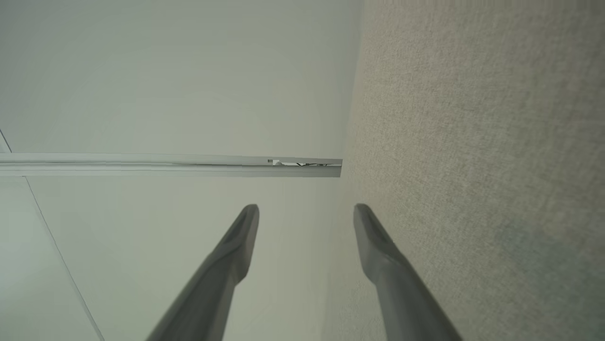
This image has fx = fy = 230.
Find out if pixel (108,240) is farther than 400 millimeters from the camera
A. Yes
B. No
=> A.
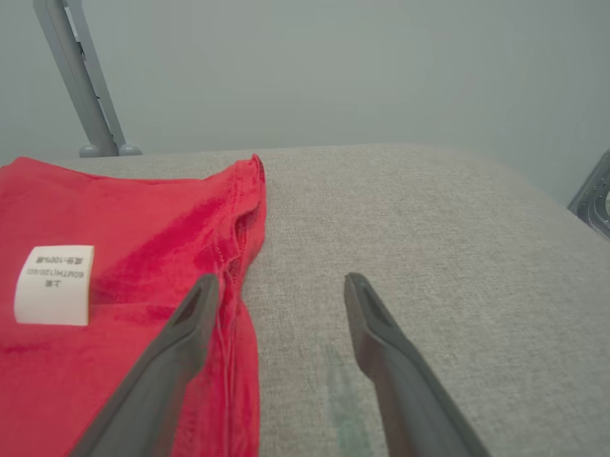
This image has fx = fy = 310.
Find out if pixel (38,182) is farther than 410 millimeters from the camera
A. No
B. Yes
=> A.
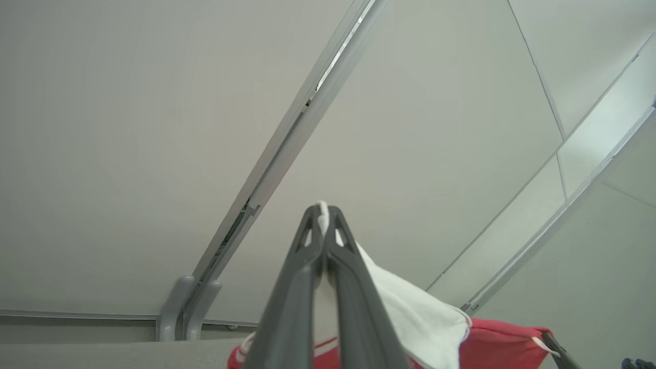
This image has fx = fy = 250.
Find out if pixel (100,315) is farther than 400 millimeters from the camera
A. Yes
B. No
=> A.
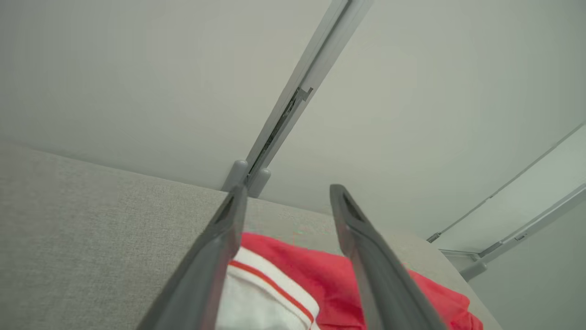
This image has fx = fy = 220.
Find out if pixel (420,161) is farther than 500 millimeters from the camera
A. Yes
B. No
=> A.
